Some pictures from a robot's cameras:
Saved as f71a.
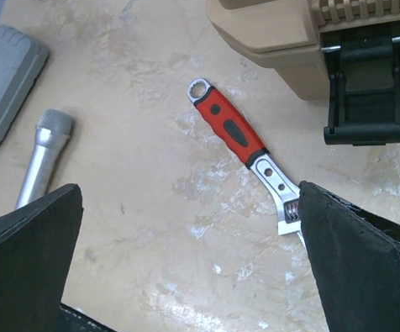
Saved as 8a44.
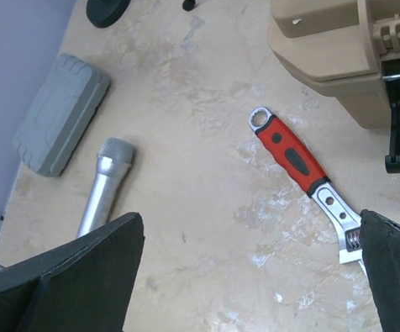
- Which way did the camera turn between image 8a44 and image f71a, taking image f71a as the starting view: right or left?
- Left.
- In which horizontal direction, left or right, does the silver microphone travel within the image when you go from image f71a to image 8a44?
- Right.
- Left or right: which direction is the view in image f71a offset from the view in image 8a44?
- Right.
